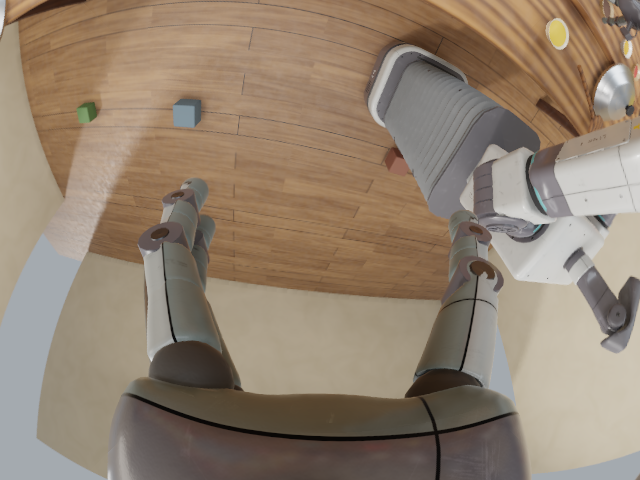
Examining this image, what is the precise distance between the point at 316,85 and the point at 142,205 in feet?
5.96

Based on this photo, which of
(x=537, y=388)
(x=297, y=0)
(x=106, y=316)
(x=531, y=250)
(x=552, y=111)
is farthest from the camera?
(x=106, y=316)

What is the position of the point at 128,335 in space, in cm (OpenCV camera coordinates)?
(-213.8, 106.6, 201.6)

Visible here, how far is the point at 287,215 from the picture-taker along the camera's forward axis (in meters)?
2.02

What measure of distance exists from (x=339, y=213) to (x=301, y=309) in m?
1.42

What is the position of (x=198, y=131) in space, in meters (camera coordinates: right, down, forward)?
(-0.801, -0.716, 1.378)

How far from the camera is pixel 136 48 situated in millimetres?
848

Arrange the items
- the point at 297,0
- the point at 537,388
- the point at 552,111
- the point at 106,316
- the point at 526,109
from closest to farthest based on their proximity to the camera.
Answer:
1. the point at 297,0
2. the point at 552,111
3. the point at 526,109
4. the point at 537,388
5. the point at 106,316

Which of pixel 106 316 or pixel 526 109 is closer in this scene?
pixel 526 109

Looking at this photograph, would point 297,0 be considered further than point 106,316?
No

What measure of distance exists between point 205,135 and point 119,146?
78.3 centimetres

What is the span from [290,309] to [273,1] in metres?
2.88

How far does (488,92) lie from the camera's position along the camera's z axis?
1.14m

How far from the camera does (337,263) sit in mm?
2593

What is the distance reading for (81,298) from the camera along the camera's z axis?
1.99m

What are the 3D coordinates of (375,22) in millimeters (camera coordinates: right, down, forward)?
(289, -1134, 905)

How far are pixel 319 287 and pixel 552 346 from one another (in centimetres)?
273.9

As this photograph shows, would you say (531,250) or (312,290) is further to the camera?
(312,290)

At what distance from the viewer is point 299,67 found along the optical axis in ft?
3.67

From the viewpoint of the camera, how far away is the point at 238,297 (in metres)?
2.75

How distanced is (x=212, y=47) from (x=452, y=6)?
120.7cm

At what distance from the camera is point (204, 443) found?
0.02 metres

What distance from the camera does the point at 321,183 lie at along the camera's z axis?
5.823ft
